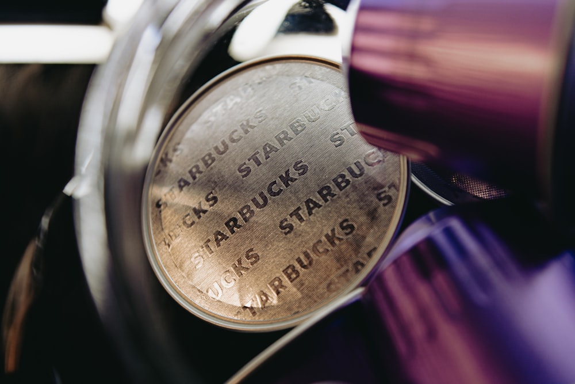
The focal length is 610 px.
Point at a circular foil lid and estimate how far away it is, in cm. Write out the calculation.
Pixel: (268, 197)
Edges: (209, 319), (333, 63)
Size in pixels = sqrt((333 - 209)^2 + (319 - 63)^2) = 284 px
Actual size ≈ 3.6 cm
Distance from the camera = focal length * actual size / size in pixels = 610 * 3.6 / 284 = 7.7 cm
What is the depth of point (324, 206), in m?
0.08
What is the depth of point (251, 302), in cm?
7.7
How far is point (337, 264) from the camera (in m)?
0.07
